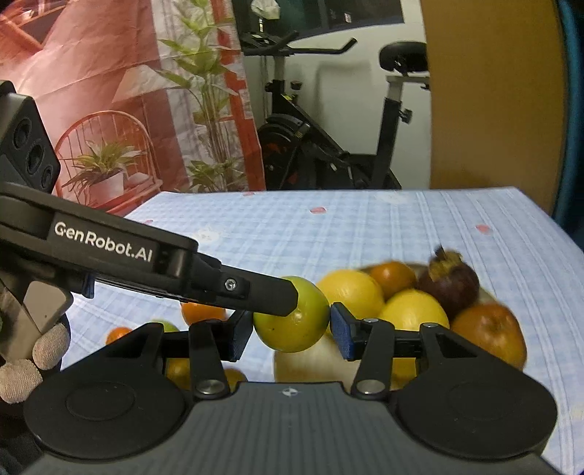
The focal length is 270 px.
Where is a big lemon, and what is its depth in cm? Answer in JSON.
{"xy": [291, 334], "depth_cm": 12.3}
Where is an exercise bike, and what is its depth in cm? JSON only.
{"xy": [303, 157], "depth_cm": 122.6}
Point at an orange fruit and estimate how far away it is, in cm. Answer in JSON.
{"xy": [394, 276], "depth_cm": 22.0}
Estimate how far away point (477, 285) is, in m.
0.184
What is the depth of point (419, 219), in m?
0.372
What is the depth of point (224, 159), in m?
1.142
